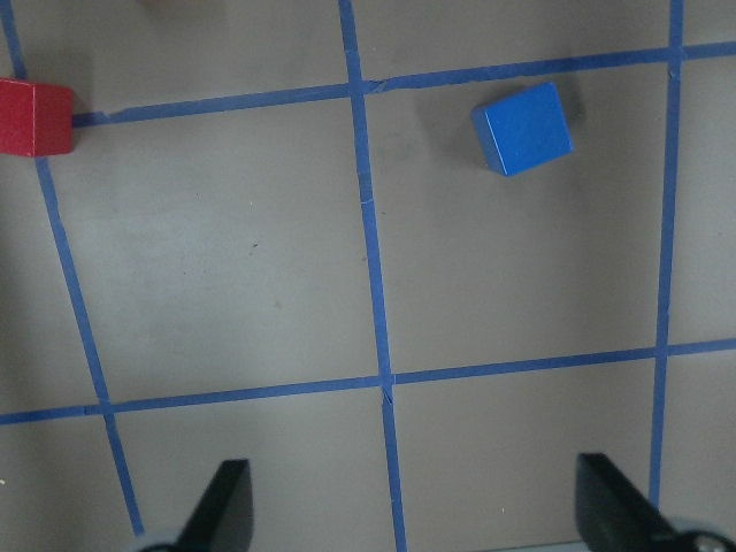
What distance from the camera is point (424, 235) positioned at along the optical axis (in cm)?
43.1

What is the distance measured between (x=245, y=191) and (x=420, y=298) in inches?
6.54

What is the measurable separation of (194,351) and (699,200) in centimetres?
43.4

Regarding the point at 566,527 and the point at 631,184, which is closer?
the point at 631,184

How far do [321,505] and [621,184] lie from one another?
15.23 inches

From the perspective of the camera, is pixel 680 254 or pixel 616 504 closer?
pixel 616 504

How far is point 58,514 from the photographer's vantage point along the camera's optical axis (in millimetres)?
498

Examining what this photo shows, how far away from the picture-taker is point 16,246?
429 mm

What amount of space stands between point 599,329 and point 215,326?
1.073 feet

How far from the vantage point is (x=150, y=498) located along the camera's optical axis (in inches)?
19.45

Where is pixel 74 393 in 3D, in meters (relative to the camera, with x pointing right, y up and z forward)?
(-0.263, -0.106, 0.464)

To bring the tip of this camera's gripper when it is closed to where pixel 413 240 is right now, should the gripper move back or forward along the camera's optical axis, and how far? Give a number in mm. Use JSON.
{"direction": "forward", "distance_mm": 272}

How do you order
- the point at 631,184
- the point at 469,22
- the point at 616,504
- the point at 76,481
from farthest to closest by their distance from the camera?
1. the point at 76,481
2. the point at 631,184
3. the point at 469,22
4. the point at 616,504

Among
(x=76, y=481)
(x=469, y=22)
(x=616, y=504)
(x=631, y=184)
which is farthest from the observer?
(x=76, y=481)

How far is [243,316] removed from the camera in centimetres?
44.7

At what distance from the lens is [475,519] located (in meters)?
0.505

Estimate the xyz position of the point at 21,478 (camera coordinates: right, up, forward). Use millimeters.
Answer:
(-326, -191, 487)

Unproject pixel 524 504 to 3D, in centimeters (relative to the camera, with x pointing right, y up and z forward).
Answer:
(14.2, -21.9, 50.2)

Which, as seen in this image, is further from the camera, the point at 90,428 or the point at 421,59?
the point at 90,428

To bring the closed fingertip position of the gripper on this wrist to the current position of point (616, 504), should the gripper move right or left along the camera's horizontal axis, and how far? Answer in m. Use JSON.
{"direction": "right", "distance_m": 0.044}

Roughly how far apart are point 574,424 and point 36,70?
52.7 cm

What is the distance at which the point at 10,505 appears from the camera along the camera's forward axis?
49.4 centimetres

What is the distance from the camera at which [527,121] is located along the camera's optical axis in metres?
0.359

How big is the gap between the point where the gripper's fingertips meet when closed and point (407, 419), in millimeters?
324

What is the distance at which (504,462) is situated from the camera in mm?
489

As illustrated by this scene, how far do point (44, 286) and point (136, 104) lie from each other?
0.562 feet

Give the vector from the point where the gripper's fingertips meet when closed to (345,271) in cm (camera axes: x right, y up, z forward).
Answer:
(-3.5, 6.0, 27.8)
